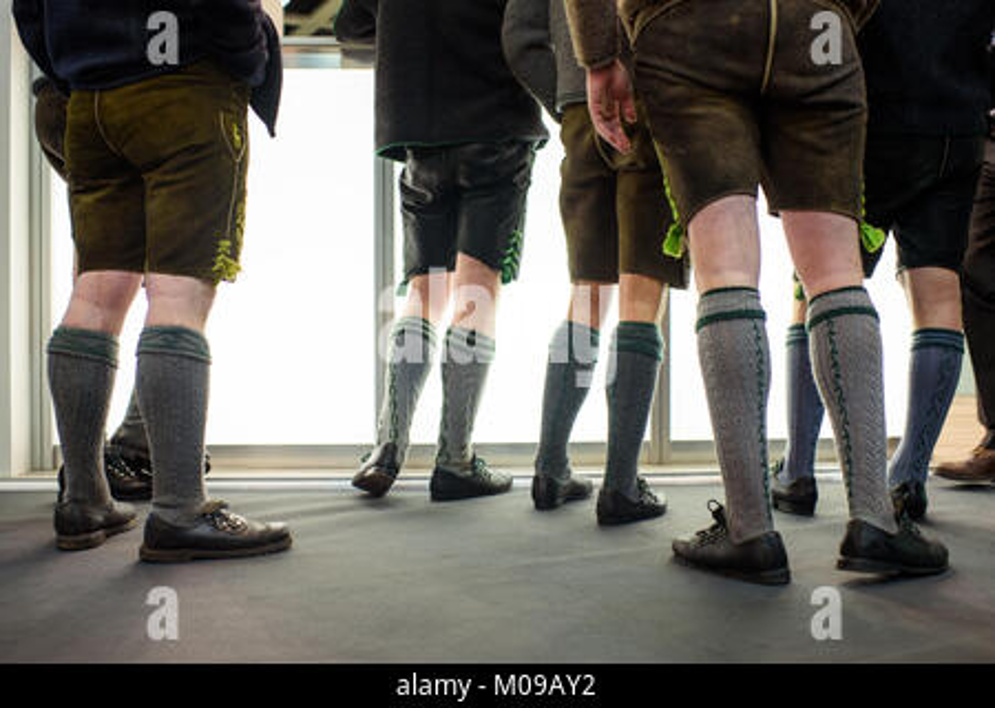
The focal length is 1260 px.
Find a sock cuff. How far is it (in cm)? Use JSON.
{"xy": [173, 344], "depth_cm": 224.5}
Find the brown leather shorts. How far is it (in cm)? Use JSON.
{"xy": [160, 173], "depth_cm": 228.8}
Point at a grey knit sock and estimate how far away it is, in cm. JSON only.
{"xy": [739, 401], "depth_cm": 203.7}
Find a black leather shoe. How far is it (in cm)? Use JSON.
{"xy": [211, 536], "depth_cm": 229.2}
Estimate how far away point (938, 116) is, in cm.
242.7
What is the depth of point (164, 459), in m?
2.267
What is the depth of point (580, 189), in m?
2.683
